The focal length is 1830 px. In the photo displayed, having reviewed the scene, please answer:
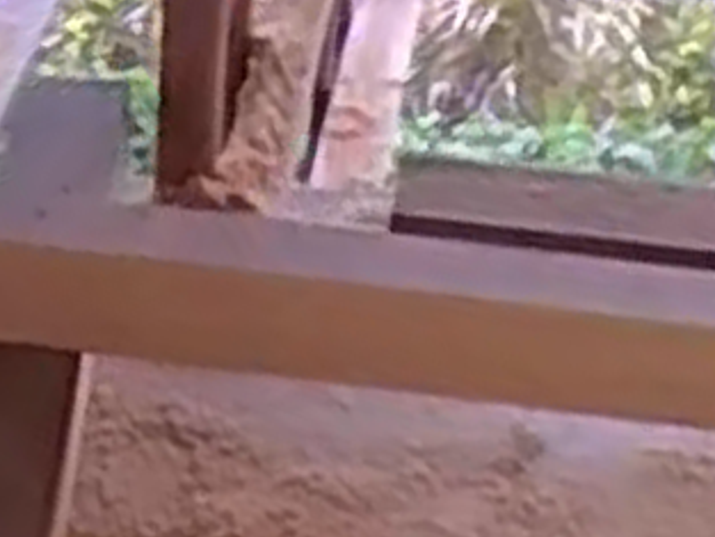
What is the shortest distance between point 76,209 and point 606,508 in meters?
0.32

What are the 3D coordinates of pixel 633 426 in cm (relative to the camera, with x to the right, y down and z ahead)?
(15.0, 8.6, 100.6)

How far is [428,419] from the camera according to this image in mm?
984

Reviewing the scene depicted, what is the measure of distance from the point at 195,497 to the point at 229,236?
139mm

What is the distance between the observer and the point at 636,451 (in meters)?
0.99

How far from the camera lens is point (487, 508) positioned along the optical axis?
0.95 meters

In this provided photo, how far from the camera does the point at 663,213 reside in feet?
3.74

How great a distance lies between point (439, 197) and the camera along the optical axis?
113.0 cm

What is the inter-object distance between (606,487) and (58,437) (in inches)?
11.32

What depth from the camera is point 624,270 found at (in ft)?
3.42

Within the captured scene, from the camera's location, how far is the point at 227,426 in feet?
3.22

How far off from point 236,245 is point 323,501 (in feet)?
0.46

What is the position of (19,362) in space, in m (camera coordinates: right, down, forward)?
(-0.180, 0.050, 0.969)

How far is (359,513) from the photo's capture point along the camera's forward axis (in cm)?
95.1

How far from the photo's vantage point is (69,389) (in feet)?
3.08

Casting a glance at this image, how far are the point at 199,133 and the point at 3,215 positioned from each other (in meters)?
0.23

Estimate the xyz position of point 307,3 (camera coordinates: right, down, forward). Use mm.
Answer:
(-42, -216, 1510)

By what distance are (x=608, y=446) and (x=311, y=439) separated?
0.16 metres
